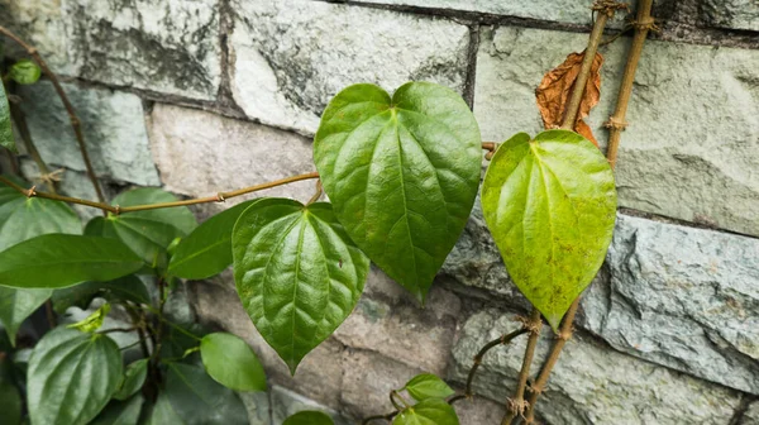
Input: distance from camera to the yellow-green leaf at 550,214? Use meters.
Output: 0.490 meters
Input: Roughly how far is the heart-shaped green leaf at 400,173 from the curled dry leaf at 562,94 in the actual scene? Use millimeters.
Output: 142 millimeters
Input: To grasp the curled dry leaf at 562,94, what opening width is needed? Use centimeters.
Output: 4.1 centimeters
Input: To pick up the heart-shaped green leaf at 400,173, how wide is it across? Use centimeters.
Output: 9.9 centimeters
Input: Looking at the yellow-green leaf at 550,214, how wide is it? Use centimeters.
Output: 7.9 centimeters
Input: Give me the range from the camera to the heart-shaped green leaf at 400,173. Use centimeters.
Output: 49.6 centimeters
